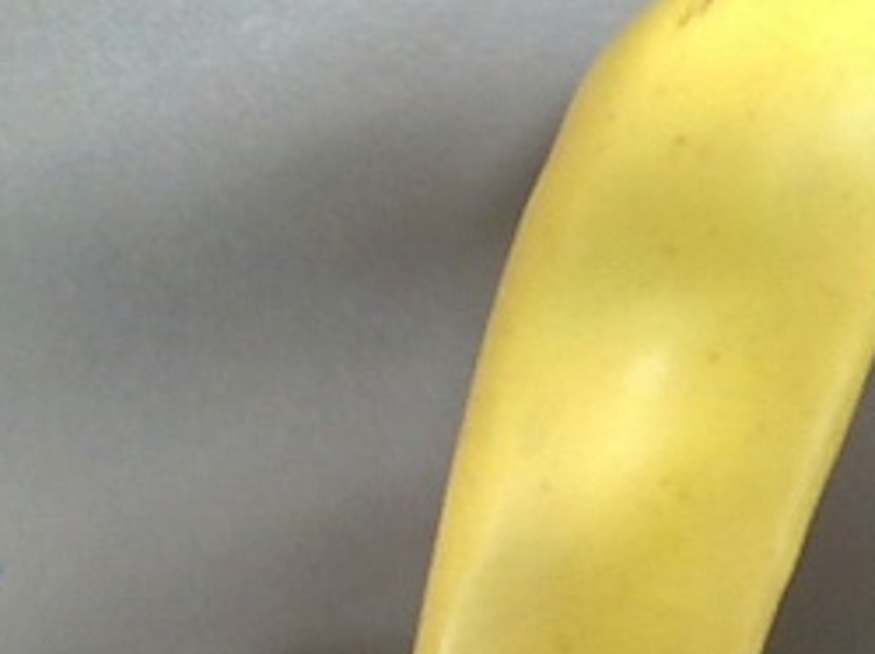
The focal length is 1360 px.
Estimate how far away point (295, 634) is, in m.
0.19
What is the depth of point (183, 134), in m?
0.17
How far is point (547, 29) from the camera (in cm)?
17.2
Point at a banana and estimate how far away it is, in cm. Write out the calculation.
Pixel: (705, 267)
Edge pixels: (450, 490), (785, 580)
Size in the image = sqrt((785 - 450)**2 + (580 - 490)**2) = 347 px
Physical size ~ 2.9 cm
Depth = focal length * physical size / size in the image = 1360 * 2.9 / 347 = 11.4 cm
